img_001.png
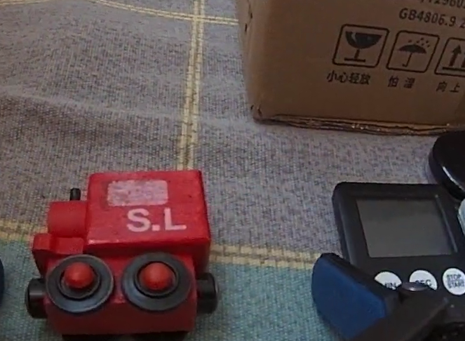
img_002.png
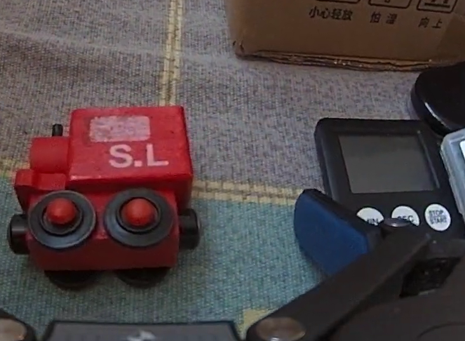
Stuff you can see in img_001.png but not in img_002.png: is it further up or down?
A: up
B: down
A
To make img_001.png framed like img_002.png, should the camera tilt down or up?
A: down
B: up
A
